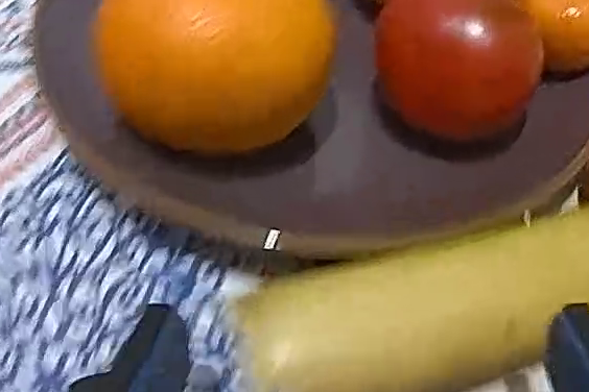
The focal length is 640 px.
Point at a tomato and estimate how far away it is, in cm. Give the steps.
Position in the image: (460, 52)
Edges: (375, 42), (538, 79)
Span in pixels = √((538 - 375)² + (79 - 42)²) = 167 px
Physical span ≈ 4.6 cm
Distance from the camera = focal length · physical span / span in pixels = 640 · 4.6 / 167 = 17.6 cm
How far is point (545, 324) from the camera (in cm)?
13.9
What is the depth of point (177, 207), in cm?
14.8
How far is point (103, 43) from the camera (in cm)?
15.0
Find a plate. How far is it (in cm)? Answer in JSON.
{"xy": [355, 185], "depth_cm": 17.8}
